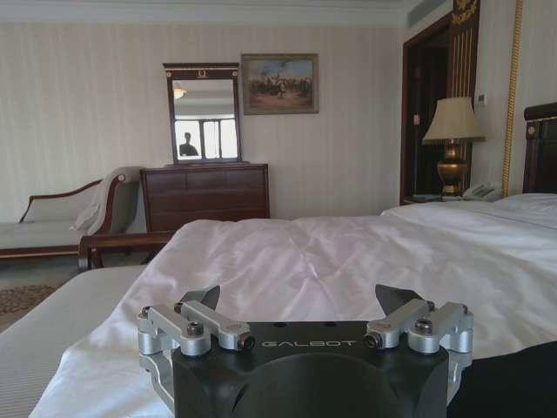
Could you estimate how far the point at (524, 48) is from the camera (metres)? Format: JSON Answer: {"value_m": 2.19}
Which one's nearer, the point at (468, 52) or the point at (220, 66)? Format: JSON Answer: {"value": "point at (468, 52)"}
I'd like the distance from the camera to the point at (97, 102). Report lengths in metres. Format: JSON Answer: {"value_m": 3.38}
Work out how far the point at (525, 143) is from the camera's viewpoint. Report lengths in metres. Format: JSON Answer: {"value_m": 2.22}
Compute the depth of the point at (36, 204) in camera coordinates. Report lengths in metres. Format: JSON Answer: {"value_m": 3.35}
